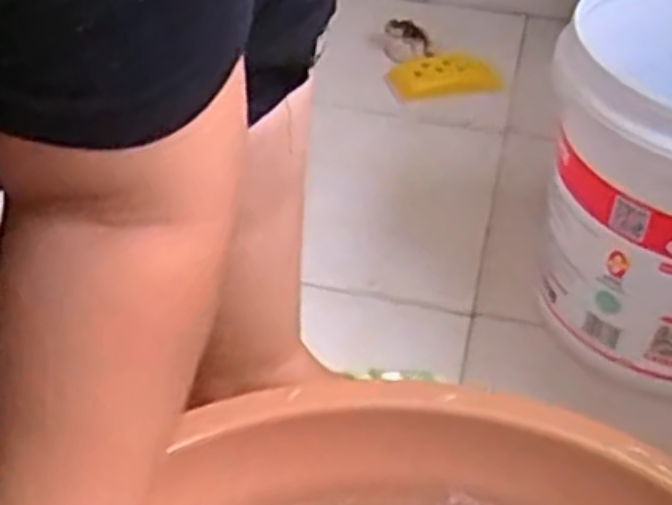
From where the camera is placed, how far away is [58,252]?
34.4 cm

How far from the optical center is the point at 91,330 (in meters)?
0.345

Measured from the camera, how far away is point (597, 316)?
0.749 m

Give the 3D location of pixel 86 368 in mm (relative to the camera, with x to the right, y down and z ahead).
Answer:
(-92, 43, 348)

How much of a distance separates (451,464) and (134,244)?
291 mm

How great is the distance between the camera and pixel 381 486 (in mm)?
564

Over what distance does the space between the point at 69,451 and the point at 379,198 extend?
2.207 ft

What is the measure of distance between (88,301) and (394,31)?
0.897 meters

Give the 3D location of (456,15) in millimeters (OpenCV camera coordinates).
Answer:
(163, -320, 1277)

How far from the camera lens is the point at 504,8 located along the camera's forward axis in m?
1.264

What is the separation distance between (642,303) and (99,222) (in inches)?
19.38

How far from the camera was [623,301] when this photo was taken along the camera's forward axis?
72.2 cm

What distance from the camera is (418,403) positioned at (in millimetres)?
556

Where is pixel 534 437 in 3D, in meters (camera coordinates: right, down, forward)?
(0.114, 0.106, 0.540)

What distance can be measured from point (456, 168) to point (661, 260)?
1.247 ft

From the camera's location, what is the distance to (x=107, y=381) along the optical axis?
349 millimetres

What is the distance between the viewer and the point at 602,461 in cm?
52.3
